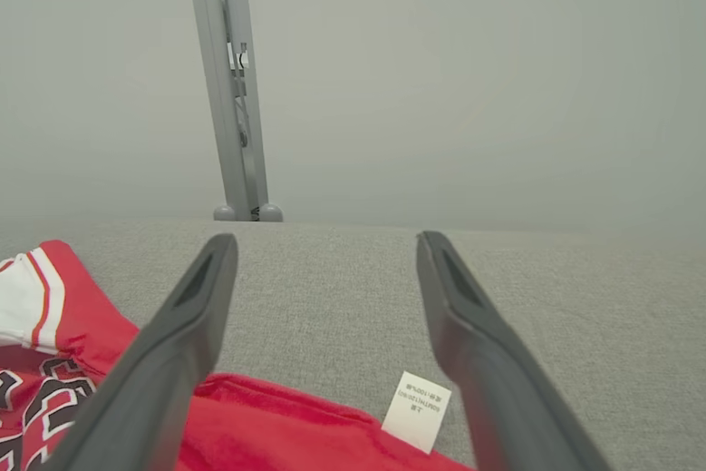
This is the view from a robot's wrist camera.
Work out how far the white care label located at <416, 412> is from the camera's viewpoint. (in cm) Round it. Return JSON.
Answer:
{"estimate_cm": 22}
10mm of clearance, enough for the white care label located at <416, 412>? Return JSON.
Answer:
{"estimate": false}
